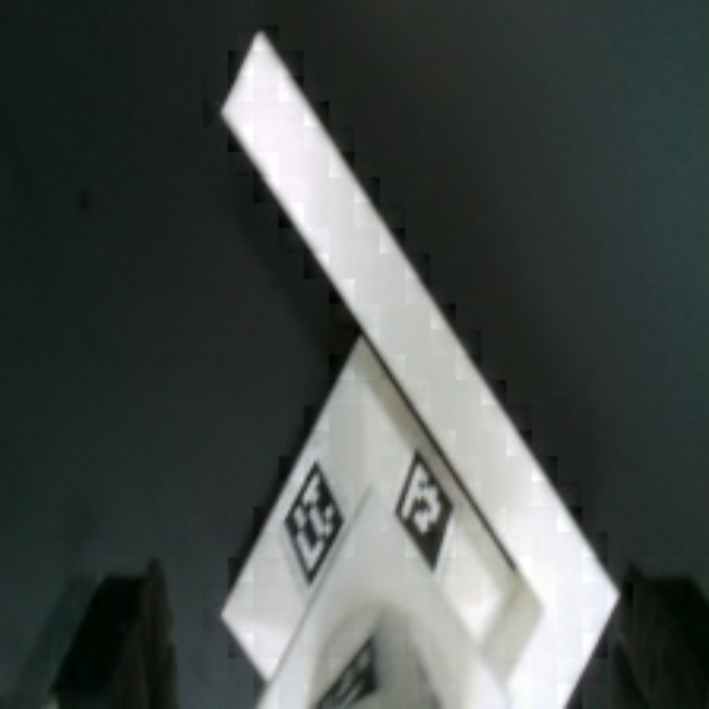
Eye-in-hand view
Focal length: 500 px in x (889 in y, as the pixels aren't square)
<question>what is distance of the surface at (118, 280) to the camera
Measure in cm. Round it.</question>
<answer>20</answer>
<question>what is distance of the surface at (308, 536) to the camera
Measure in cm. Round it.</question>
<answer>19</answer>
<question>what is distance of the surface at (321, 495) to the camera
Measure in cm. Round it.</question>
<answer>19</answer>
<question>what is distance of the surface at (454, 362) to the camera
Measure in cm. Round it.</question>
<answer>18</answer>
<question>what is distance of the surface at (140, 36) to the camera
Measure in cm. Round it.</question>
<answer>20</answer>
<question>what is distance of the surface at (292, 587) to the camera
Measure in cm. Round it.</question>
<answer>19</answer>
